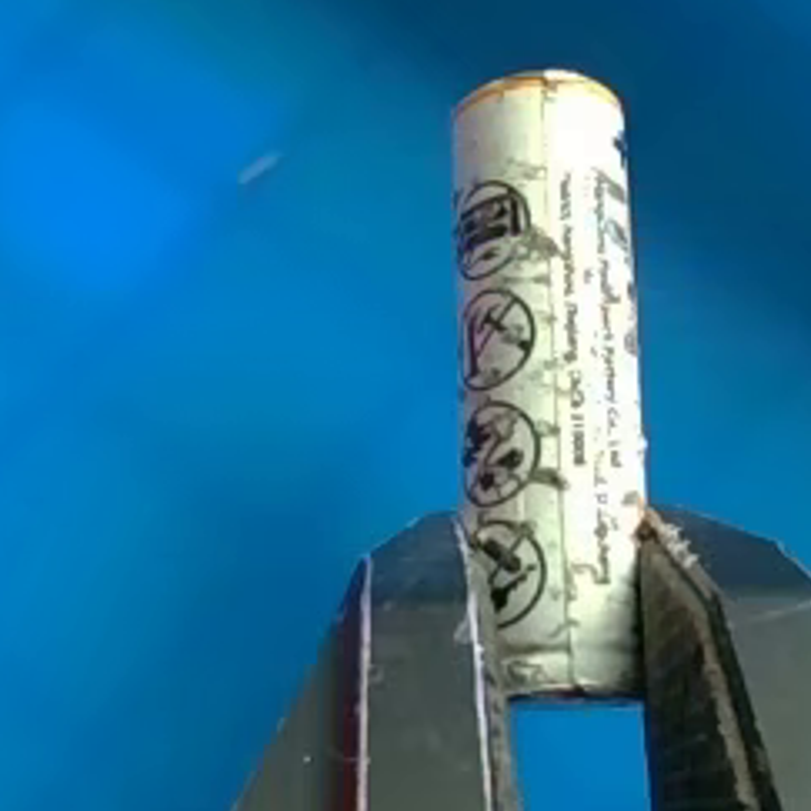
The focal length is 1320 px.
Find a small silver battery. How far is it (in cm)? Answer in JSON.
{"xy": [545, 365], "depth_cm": 10.0}
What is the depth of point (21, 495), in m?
0.13
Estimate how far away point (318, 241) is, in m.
0.14
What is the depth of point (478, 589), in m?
0.09
